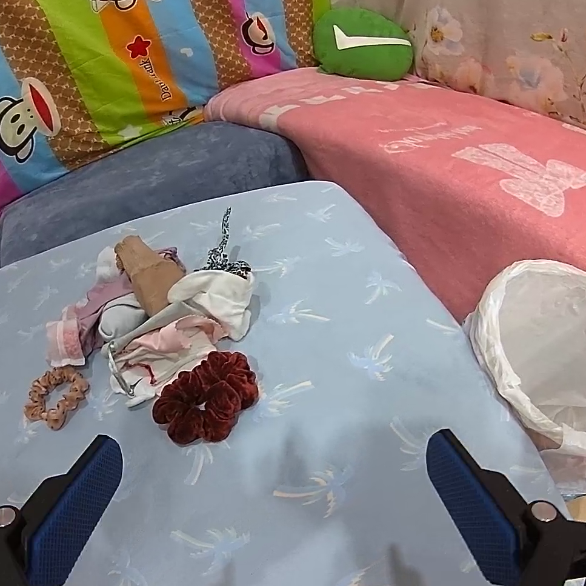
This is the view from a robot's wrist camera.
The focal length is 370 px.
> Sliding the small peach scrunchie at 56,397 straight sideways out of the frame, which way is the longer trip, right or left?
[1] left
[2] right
[2]
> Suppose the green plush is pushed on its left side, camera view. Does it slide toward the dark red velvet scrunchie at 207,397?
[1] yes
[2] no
[2]
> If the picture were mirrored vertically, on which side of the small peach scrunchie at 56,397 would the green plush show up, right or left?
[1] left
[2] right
[2]
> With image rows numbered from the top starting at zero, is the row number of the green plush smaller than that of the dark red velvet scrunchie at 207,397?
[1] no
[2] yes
[2]
